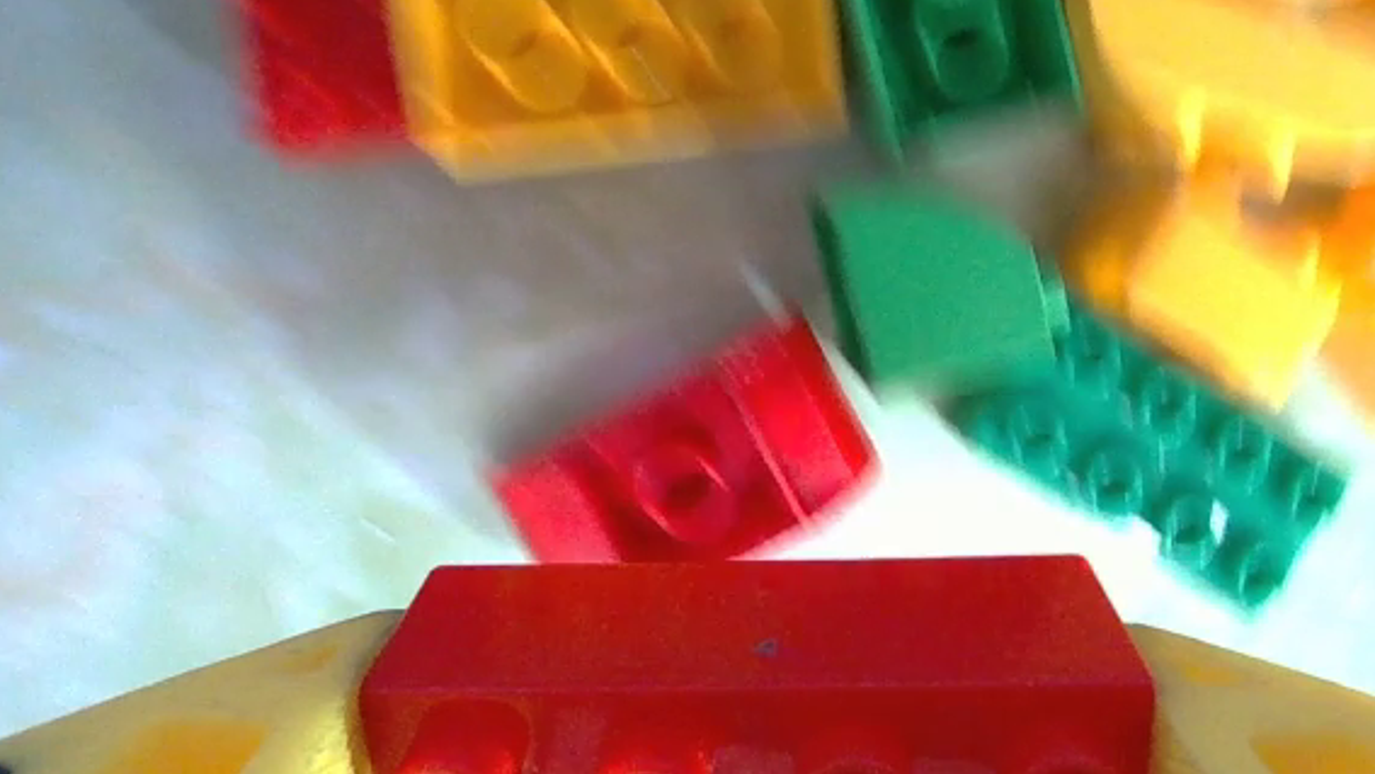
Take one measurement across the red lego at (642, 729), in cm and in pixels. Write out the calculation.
Actual size ≈ 6.1 cm
Edges: (364, 729), (1150, 729)
Size in pixels = 1150 - 364 = 786 px
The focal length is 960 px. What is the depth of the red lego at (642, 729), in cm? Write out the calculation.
Distance = focal length × actual size / size in pixels = 960 × 6.1 / 786 = 7.5 cm
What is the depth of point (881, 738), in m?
0.07
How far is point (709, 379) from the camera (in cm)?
15.3
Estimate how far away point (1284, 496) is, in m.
0.16
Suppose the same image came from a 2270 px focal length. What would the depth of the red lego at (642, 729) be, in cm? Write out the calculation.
Distance = focal length × actual size / size in pixels = 2270 × 6.1 / 786 = 17.6 cm
